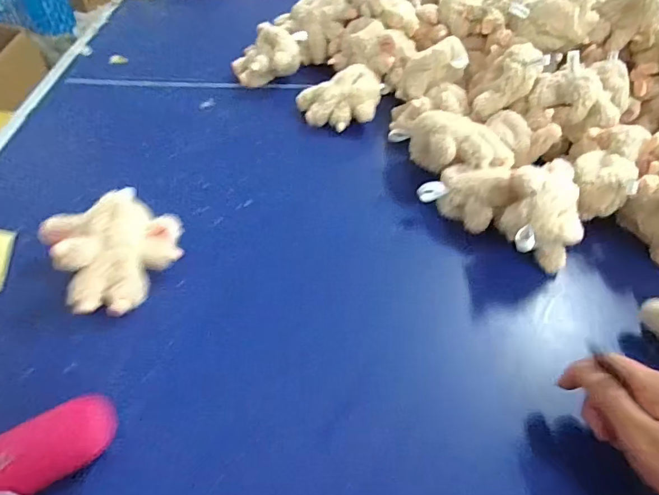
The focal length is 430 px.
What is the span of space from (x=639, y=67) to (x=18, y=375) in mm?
814

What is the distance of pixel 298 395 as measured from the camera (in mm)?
385

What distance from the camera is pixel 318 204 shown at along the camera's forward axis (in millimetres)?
538

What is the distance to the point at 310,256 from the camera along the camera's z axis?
0.479 meters

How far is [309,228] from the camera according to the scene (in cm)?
50.8

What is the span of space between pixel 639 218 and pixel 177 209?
1.700 ft

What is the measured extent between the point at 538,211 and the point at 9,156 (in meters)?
0.637

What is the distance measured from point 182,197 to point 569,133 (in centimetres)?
48.7

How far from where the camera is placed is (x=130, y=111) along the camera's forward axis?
0.649m

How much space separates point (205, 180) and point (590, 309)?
468 millimetres

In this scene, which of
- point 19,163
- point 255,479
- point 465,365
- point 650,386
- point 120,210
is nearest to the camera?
point 650,386

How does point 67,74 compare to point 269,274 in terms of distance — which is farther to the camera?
point 67,74

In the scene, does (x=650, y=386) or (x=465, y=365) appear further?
(x=465, y=365)

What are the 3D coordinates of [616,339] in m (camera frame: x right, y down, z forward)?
(0.275, 0.088, 0.415)

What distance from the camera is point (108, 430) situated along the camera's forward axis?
1.128ft

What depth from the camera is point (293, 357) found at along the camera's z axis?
405 millimetres

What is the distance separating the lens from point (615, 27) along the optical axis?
0.587 meters

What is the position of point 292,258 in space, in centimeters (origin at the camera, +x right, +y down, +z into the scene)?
(-4.1, 1.2, 47.5)

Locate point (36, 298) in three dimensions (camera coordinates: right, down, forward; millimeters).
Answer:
(-293, 51, 432)

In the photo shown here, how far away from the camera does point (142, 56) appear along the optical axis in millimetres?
785

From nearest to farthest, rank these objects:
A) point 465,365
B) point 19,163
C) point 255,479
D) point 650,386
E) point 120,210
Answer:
point 650,386 → point 255,479 → point 465,365 → point 120,210 → point 19,163

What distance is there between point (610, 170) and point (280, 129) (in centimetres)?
42.1

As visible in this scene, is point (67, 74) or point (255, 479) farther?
point (67, 74)
